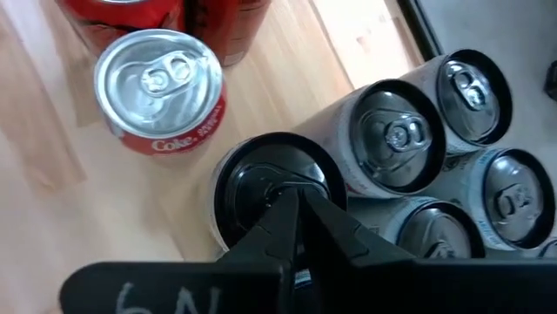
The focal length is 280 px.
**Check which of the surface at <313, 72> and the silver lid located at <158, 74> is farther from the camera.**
surface at <313, 72>

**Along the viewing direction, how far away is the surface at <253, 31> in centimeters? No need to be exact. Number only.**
22

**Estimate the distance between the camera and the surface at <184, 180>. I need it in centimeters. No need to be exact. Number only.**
28

